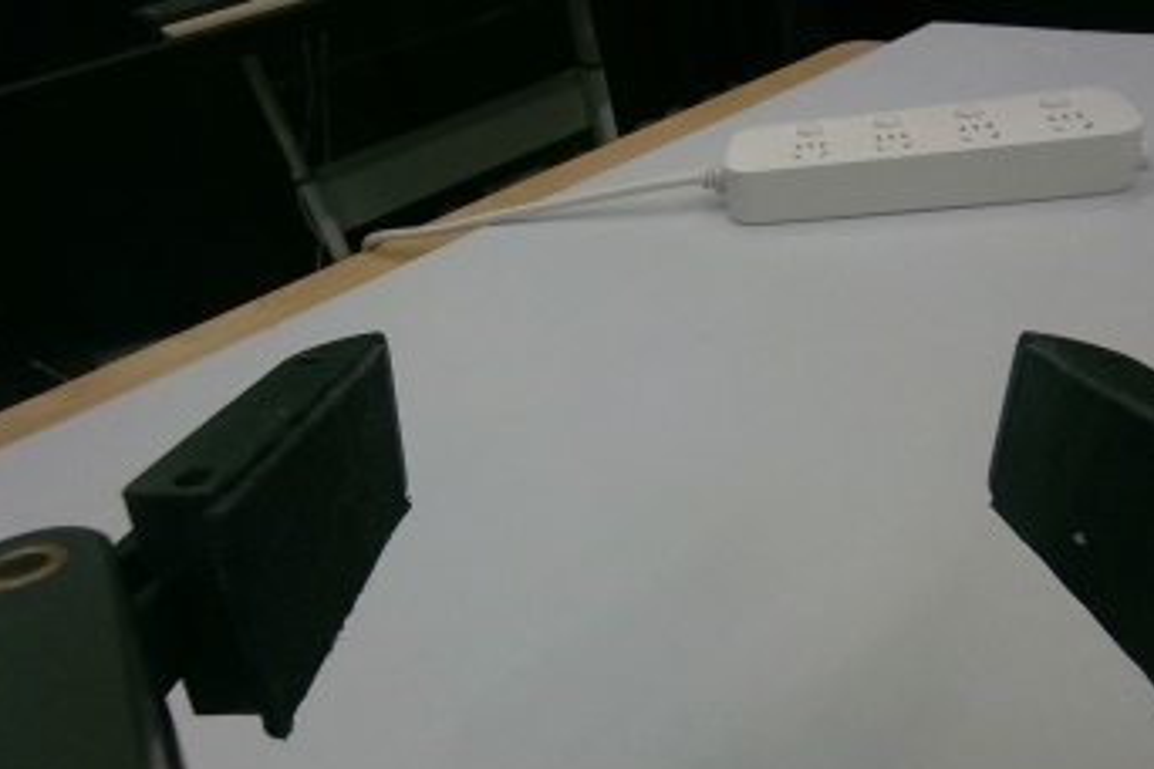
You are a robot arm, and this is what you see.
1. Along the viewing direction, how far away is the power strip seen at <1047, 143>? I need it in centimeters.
Around 35.1 centimeters.
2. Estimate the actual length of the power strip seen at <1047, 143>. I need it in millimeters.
Around 196 millimeters.
